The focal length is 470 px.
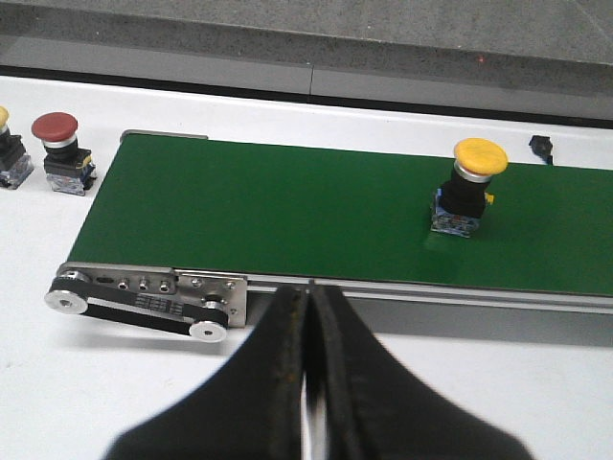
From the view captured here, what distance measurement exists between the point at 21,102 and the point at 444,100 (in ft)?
1.703

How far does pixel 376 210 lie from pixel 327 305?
0.968 feet

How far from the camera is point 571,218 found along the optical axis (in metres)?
0.407

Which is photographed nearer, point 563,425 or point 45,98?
point 563,425

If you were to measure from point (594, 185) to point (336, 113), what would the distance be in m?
0.300

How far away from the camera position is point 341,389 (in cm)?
7.1

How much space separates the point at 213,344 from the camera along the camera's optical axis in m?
0.372

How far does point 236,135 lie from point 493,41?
331mm

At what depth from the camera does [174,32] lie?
1.808 ft

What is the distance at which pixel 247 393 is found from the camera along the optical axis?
0.068 m

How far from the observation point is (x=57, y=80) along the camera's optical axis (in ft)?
1.961

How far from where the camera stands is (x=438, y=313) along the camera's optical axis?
412 mm

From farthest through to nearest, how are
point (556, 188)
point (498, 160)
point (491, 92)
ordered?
point (491, 92) → point (556, 188) → point (498, 160)

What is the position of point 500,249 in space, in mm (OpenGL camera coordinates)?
(153, -32, -374)

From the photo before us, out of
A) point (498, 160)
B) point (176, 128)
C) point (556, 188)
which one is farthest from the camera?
point (176, 128)

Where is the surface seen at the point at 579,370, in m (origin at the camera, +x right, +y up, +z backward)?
(0.223, -0.132, -0.388)

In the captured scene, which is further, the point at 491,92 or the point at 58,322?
the point at 491,92

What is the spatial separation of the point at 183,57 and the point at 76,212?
23.8 centimetres

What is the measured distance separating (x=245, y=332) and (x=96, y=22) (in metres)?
0.401

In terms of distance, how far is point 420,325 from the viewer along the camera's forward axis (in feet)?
1.319

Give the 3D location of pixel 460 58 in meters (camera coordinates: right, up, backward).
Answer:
(0.182, 0.178, -0.563)

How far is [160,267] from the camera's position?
0.331 m

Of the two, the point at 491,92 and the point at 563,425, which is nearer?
the point at 563,425
